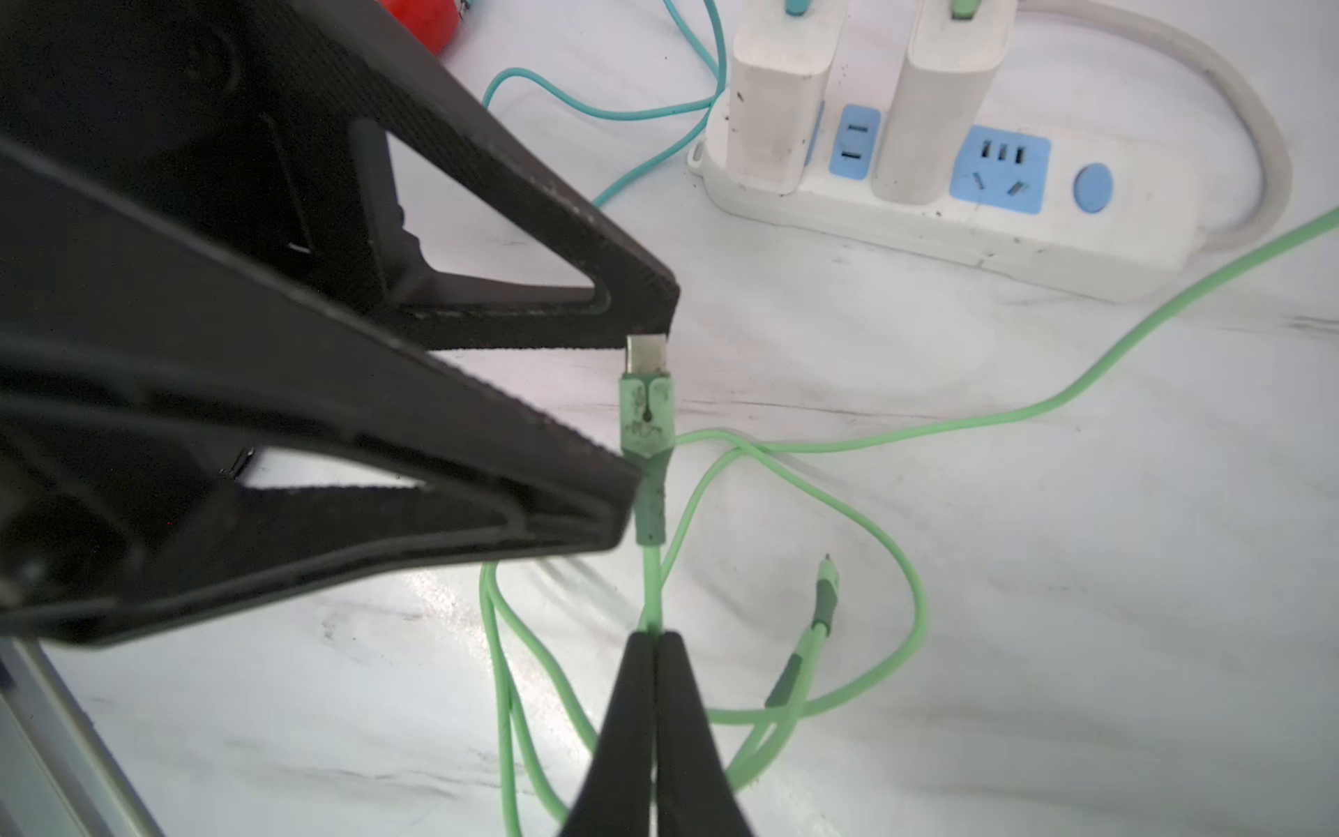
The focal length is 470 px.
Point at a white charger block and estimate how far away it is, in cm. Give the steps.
Pixel: (783, 50)
Endpoints: (730, 74), (821, 100)
Span in the image = √((821 − 730)² + (100 − 74)²) = 95 px
Actual span ≈ 3.1 cm
Depth = focal length × actual span ÷ span in the image = 470 × 3.1 ÷ 95 = 15.3 cm
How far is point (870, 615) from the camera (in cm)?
18.4
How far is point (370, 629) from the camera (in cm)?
20.6
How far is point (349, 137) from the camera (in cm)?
7.5
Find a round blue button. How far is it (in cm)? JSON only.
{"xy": [1095, 184], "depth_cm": 18.2}
